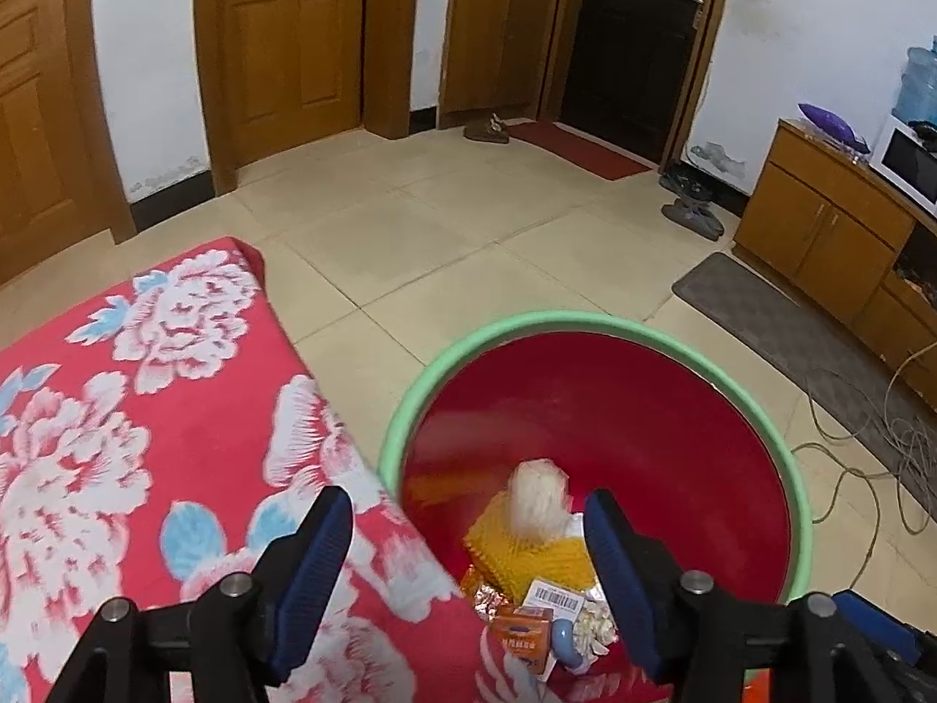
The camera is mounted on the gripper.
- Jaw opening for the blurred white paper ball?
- 5.6 cm.
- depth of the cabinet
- 109.3 cm.
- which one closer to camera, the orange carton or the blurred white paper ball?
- The orange carton.
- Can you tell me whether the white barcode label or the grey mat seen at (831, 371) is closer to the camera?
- The white barcode label.
